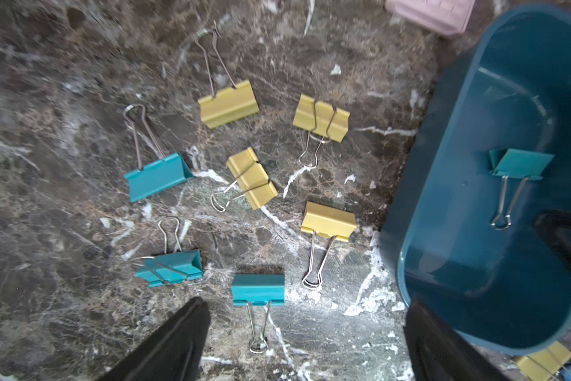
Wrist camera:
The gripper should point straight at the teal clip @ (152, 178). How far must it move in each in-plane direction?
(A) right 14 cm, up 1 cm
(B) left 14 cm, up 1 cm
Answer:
(B) left 14 cm, up 1 cm
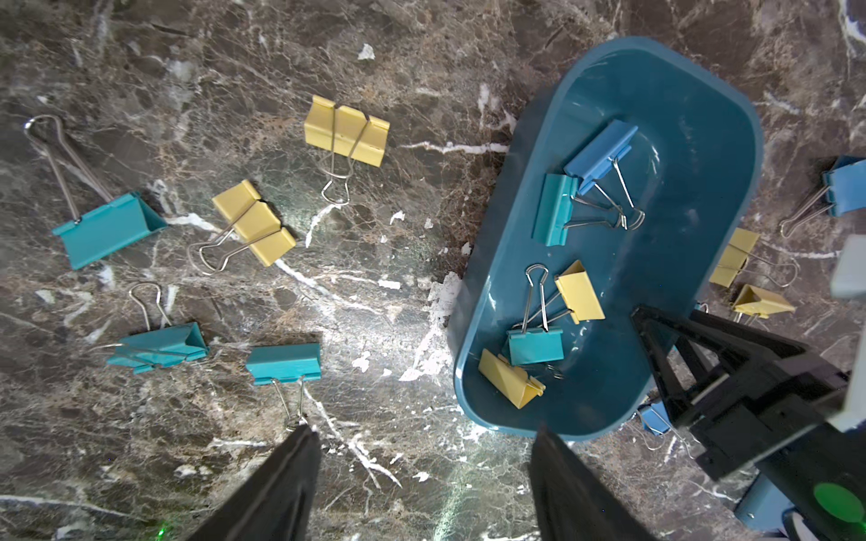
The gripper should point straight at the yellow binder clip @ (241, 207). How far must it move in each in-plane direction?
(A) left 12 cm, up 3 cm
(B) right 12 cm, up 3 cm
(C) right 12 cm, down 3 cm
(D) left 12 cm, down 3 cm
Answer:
(A) left 12 cm, up 3 cm
